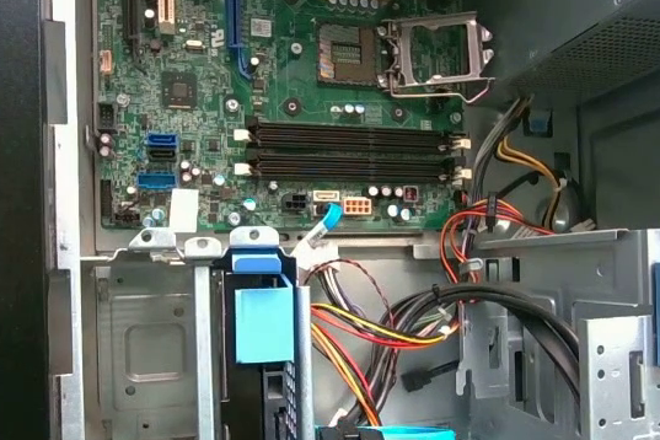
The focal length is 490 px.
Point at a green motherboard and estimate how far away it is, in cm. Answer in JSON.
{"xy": [264, 46], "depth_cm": 31.2}
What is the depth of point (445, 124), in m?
0.340
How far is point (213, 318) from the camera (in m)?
0.173
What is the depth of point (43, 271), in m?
0.139
